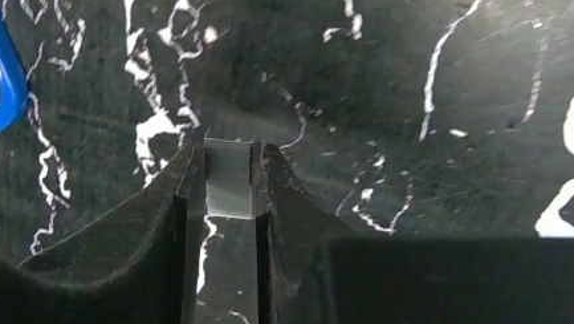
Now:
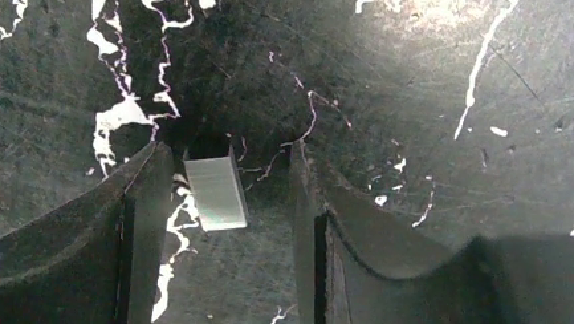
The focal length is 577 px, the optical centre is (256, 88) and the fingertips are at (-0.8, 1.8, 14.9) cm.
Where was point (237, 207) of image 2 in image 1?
[248, 198]
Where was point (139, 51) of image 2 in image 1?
[165, 76]
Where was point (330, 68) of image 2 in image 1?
[311, 84]
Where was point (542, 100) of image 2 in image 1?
[491, 105]
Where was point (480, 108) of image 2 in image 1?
[439, 113]
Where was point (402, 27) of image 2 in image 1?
[363, 50]
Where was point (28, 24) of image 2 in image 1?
[82, 59]
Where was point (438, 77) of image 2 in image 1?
[399, 89]
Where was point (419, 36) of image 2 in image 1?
[378, 57]
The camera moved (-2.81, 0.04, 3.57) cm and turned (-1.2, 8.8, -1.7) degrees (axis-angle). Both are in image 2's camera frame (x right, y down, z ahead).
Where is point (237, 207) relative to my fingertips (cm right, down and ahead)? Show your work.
Match in image 1: (248, 198)
Lens distortion: small
Corrected for the turn = (248, 198) rotated by (1.2, -8.8, 1.7) degrees = (156, 185)
Disparity in x = 156 − 237 = -81 px
Pixels from centre = 156 − 256 = -100 px
Depth = (focal length × move right − pixels from centre × move ahead) ÷ disparity = (577 × (-2.81) − (-100) × 3.57) ÷ (-81) = (-1621.37 − (-357)) ÷ (-81) = -1264.37 ÷ (-81) = 15.6 cm
Right of the camera = (x − centre x) × depth ÷ focal length = (237 − 256) × 15.6 ÷ 577 = -0.5 cm
Down from the camera = (y − centre y) × depth ÷ focal length = (207 − 88) × 15.6 ÷ 577 = 3.2 cm
Offset = (right, down, depth) − fingertips = (-0.5, 3.2, 15.6) − (-0.8, 1.8, 14.9) = (0.3, 1.4, 0.7) cm
Would closing now pinch that exact spot? maybe
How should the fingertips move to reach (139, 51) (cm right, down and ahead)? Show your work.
Match in image 1: (165, 76)
Lens distortion: small
Corrected for the turn = (165, 76) rotated by (1.2, -8.8, 1.7) degrees = (72, 59)
Disparity in x = 72 − 139 = -67 px
Pixels from centre = 72 − 256 = -184 px
Depth = (focal length × move right − pixels from centre × move ahead) ÷ disparity = (577 × (-2.81) − (-184) × 3.57) ÷ (-67) = (-1621.37 − (-656.88)) ÷ (-67) = -964.49 ÷ (-67) = 14.4 cm
Right of the camera = (x − centre x) × depth ÷ focal length = (139 − 256) × 14.4 ÷ 577 = -2.9 cm
Down from the camera = (y − centre y) × depth ÷ focal length = (51 − 88) × 14.4 ÷ 577 = -0.9 cm
Offset = (right, down, depth) − fingertips = (-2.9, -0.9, 14.4) − (-0.8, 1.8, 14.9) = (-2.1, -2.7, -0.5) cm
Would closing now pinch that exact spot? no
